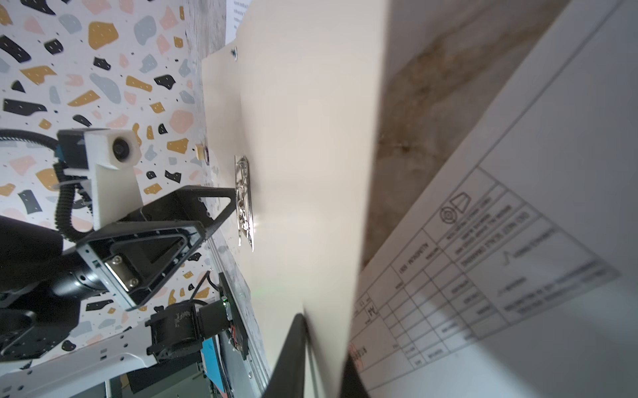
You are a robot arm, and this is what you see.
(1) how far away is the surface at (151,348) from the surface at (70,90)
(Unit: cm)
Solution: 53 cm
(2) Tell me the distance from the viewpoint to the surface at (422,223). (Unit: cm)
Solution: 9 cm
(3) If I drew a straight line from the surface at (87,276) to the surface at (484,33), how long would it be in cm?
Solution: 33 cm
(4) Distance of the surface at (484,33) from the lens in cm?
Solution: 6 cm
